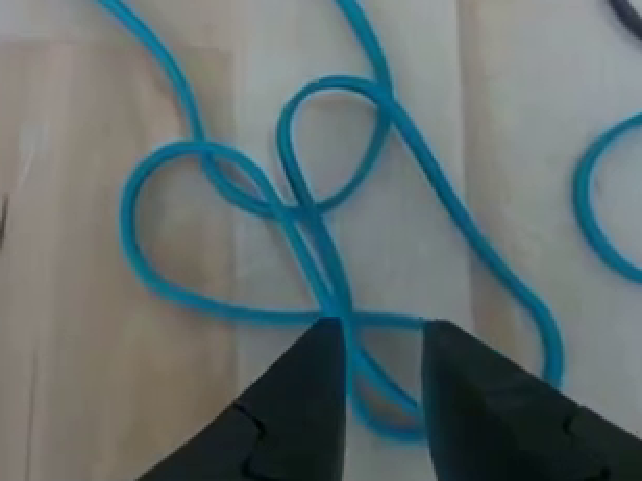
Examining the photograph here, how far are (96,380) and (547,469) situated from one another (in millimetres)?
77

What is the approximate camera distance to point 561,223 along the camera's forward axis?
0.131 m

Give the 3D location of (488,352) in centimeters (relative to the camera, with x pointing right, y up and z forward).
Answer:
(2.3, -1.5, 9.2)

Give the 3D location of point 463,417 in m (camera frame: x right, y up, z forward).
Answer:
(0.017, -0.021, 0.082)

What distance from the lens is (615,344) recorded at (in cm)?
13.1

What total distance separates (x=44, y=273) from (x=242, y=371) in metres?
0.037

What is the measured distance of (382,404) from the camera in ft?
0.396

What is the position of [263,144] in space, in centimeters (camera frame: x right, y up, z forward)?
(-1.0, 1.7, 12.1)

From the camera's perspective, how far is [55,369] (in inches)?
4.37

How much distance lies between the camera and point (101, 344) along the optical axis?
113 mm

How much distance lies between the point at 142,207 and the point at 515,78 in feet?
0.247

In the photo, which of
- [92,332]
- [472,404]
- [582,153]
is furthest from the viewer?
[582,153]

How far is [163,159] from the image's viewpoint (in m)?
0.116

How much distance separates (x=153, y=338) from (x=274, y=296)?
22mm

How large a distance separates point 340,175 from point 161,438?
0.055 metres

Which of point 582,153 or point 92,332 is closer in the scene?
point 92,332

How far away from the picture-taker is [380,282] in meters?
0.123

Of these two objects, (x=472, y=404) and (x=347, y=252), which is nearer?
(x=472, y=404)

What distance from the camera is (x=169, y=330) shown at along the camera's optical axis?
0.115 m

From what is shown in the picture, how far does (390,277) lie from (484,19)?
0.179 feet

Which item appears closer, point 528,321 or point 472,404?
point 472,404

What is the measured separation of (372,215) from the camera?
0.124 metres

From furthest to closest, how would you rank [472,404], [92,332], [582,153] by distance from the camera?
1. [582,153]
2. [92,332]
3. [472,404]
